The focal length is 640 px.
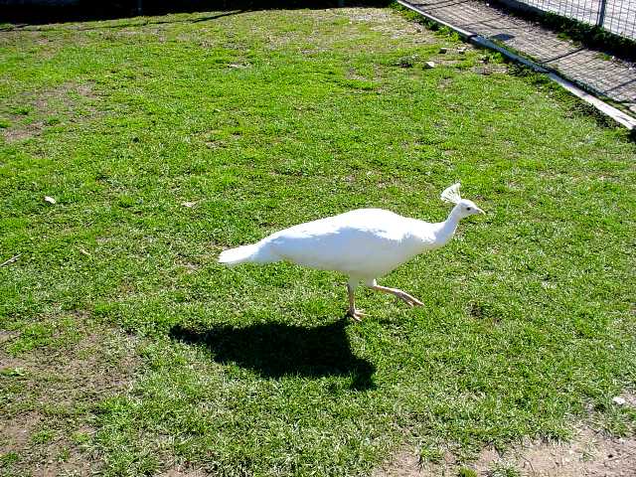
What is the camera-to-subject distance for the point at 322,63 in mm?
10352

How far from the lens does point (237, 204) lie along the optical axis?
247 inches

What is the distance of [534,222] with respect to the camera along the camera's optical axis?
601cm

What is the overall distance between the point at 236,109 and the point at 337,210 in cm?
309

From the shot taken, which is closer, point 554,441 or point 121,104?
point 554,441

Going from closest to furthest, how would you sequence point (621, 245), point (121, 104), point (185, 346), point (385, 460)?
1. point (385, 460)
2. point (185, 346)
3. point (621, 245)
4. point (121, 104)

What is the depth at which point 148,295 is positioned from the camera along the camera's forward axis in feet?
16.6

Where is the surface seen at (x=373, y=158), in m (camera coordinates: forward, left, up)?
(7.19, -0.62, 0.90)

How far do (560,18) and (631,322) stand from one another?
28.2 ft

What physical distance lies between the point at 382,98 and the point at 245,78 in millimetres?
2215

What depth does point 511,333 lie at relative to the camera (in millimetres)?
4664

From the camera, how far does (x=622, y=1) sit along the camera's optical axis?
12055 mm

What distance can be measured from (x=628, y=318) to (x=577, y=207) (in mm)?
1711

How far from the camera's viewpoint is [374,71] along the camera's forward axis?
998cm

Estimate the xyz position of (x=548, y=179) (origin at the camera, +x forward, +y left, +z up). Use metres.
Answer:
(6.78, -2.43, 0.62)

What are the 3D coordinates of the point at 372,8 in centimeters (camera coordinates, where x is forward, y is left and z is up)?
(1406, -119, 504)

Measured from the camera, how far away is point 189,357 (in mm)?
4438

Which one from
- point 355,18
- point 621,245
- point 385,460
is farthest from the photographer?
point 355,18

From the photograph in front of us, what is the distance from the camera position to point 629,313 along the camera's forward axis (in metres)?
4.83

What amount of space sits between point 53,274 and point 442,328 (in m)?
3.16

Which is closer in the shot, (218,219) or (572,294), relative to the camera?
(572,294)

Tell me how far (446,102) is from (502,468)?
600cm
